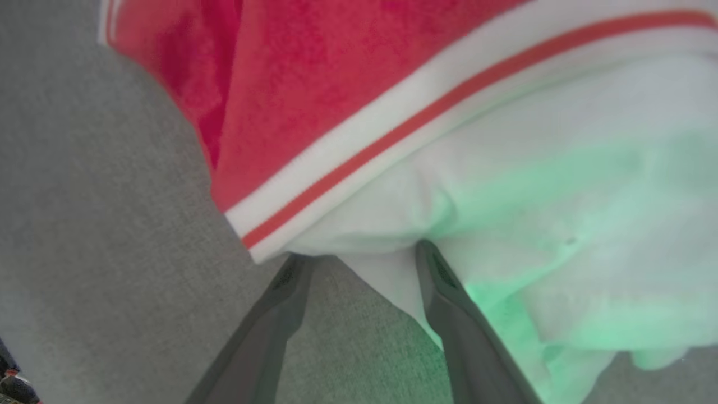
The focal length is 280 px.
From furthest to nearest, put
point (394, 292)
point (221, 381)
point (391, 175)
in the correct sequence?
point (394, 292)
point (391, 175)
point (221, 381)

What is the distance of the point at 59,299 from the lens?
4.07 inches

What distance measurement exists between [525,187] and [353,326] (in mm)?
73

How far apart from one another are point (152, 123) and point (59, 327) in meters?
0.096

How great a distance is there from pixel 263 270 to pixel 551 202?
9.2 centimetres

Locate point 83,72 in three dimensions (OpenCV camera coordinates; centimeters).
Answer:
(-9.1, -4.3, 8.7)

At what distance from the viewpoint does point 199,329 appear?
0.338ft

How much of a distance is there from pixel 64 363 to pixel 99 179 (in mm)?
85

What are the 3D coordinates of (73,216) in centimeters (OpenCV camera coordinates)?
(-10.3, 0.6, 9.7)

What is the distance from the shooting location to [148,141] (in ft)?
0.298

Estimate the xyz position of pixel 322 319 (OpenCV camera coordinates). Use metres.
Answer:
(-0.013, 0.043, 0.101)

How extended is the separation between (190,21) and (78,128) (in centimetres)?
5.5

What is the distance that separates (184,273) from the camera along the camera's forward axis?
9.9 centimetres

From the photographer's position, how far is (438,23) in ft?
0.235

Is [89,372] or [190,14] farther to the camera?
[89,372]

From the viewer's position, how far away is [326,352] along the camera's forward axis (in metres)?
0.103

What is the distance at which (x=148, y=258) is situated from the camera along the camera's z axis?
98 millimetres

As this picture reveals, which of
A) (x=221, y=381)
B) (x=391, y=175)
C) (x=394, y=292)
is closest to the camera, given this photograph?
(x=221, y=381)

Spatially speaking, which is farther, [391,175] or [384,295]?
[384,295]

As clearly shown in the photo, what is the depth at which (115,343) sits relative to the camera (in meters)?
0.106

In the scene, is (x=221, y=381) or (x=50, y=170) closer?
(x=221, y=381)

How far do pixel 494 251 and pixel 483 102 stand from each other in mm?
43

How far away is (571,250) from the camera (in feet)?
0.248
